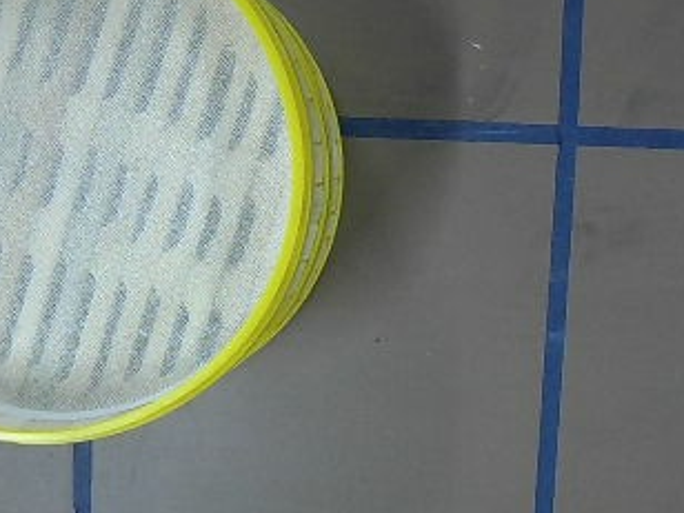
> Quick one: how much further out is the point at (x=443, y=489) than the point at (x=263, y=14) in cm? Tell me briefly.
Something like 13.6 cm.
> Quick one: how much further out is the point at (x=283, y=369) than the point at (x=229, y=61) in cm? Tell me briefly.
Something like 10.4 cm.
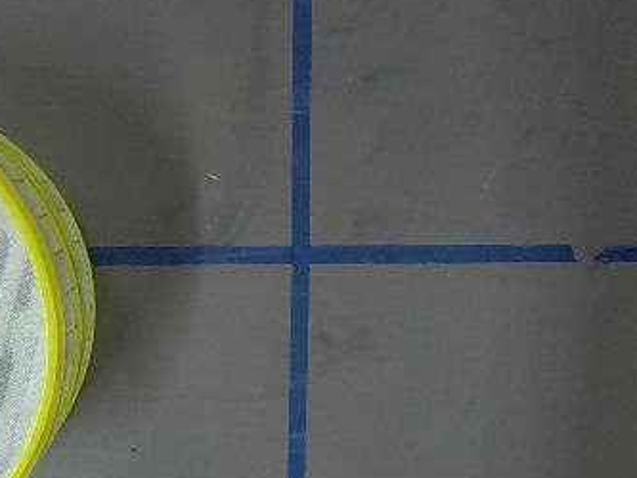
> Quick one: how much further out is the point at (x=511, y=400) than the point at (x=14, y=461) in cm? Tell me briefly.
Something like 12.9 cm.
